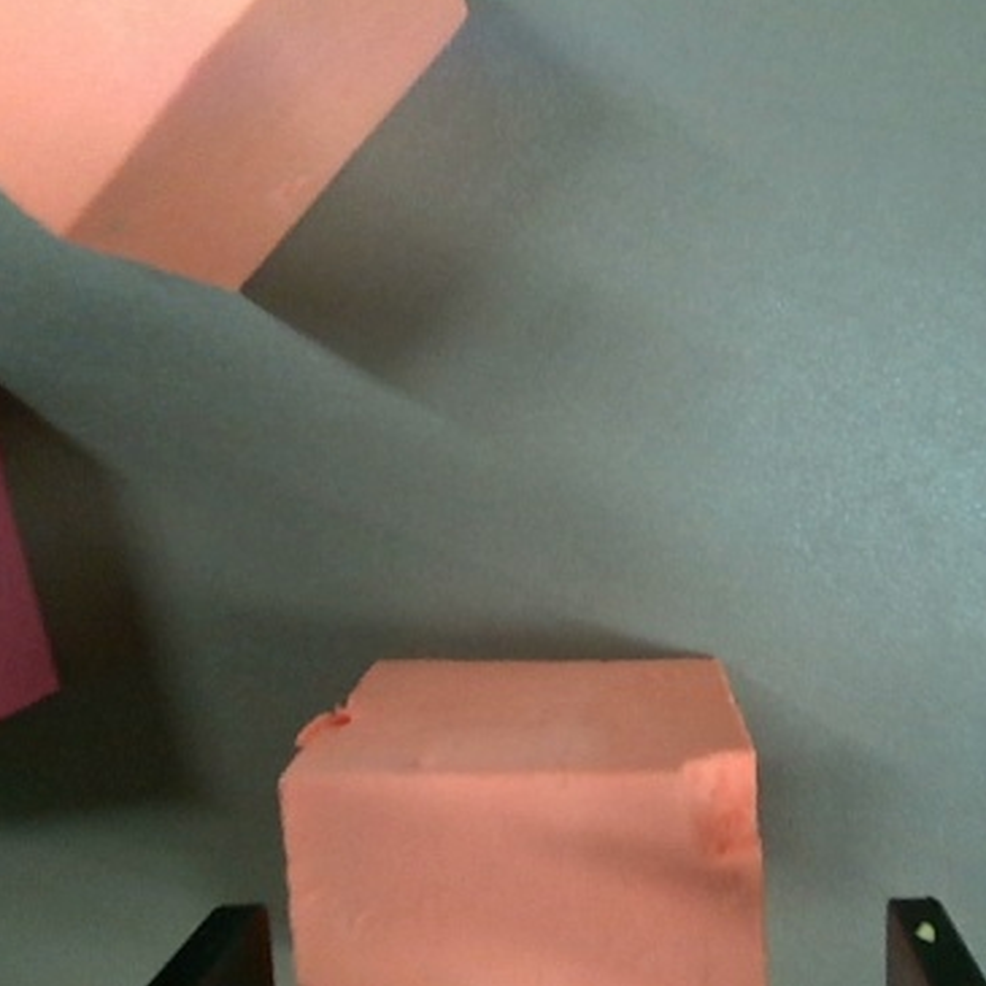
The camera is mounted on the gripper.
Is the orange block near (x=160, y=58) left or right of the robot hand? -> left
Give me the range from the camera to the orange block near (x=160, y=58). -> 118 millimetres
